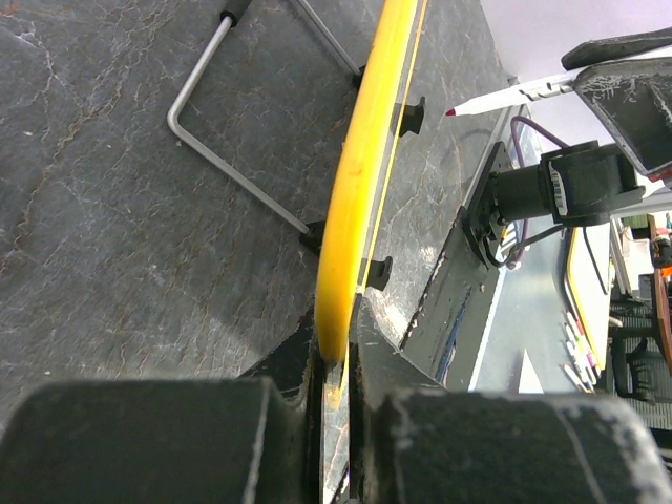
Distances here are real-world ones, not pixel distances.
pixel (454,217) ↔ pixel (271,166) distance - 0.253 metres
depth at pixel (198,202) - 0.212 metres
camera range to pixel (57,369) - 0.156 metres
